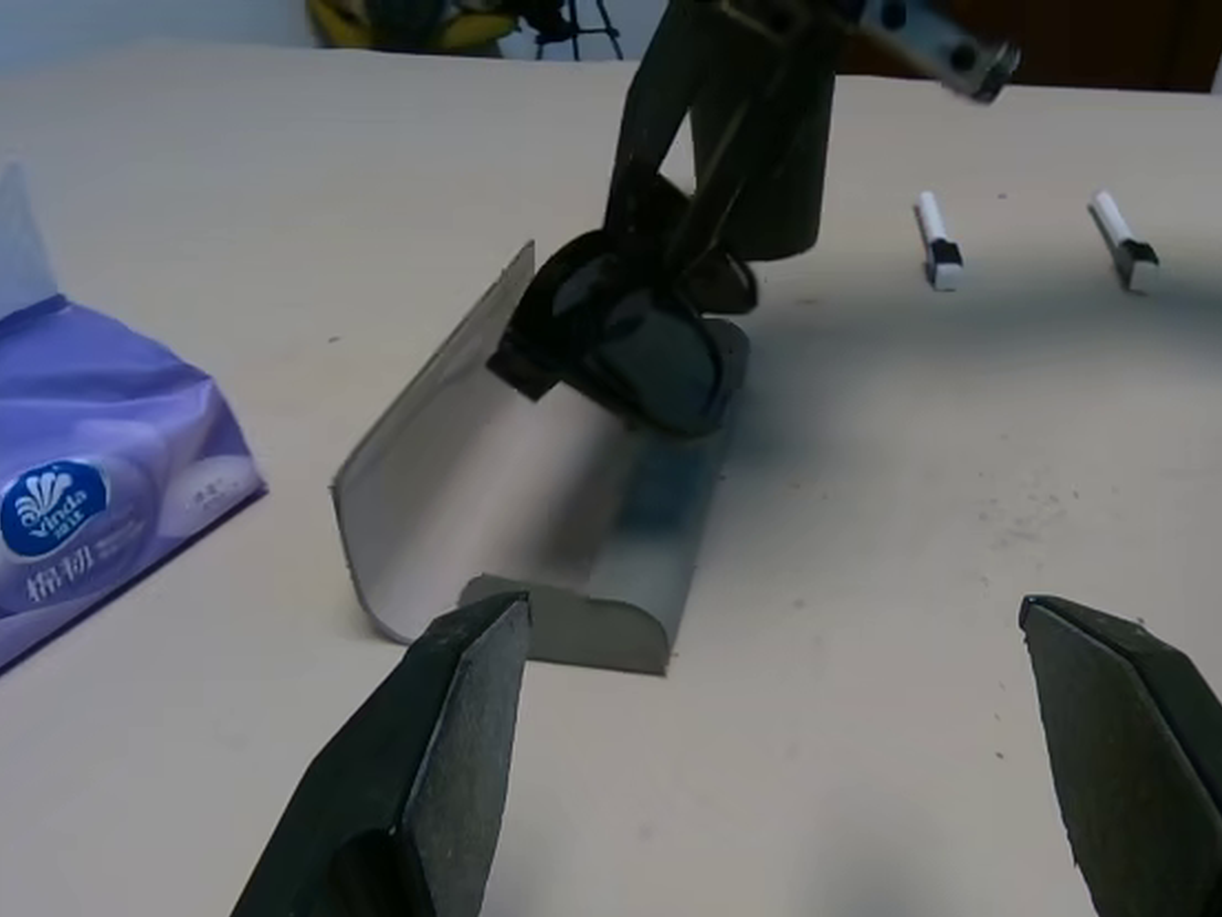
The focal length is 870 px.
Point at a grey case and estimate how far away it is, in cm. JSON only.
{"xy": [540, 520], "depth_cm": 26.6}
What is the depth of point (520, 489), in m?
0.282
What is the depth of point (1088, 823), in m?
0.099
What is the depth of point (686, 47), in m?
0.207
